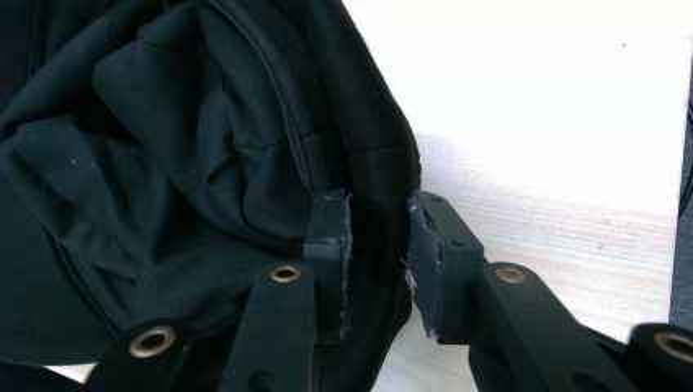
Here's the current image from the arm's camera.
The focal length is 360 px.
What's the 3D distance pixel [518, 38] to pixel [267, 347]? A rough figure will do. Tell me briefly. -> My estimate is 21 centimetres.
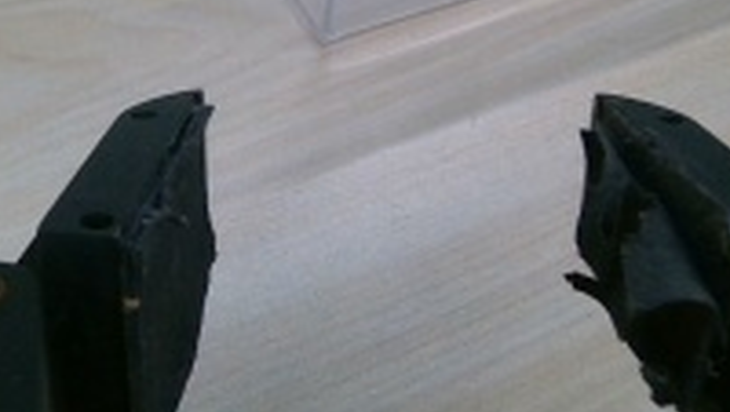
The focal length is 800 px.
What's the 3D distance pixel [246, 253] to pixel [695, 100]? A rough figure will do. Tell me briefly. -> My estimate is 12 centimetres.
